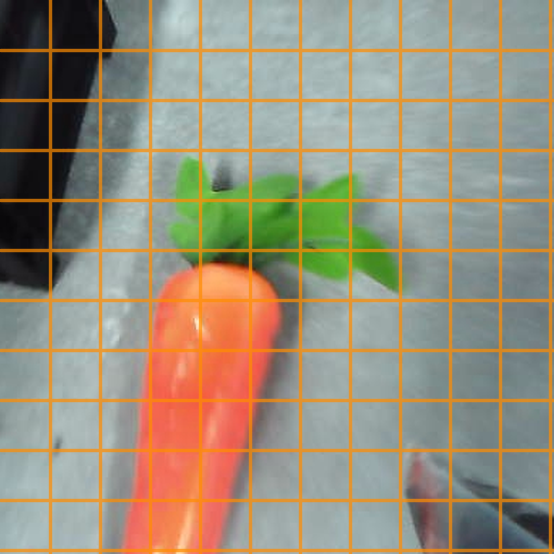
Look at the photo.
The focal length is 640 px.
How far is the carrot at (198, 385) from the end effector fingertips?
64 mm

